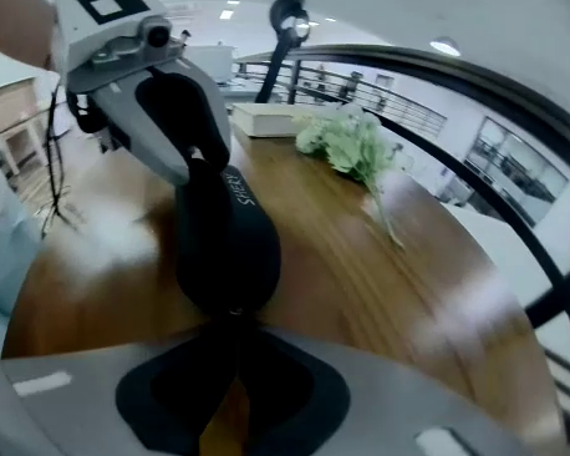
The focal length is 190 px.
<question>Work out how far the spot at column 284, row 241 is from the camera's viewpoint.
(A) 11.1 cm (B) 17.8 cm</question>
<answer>B</answer>
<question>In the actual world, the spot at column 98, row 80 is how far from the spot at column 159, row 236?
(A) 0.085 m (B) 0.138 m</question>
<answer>B</answer>
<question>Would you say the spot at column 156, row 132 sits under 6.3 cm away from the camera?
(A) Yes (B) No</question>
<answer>B</answer>
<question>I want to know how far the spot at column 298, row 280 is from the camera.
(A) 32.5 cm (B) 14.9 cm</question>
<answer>B</answer>
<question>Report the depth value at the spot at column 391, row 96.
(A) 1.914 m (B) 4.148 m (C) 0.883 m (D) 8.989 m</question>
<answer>B</answer>
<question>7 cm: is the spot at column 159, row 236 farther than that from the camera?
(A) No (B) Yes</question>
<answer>B</answer>
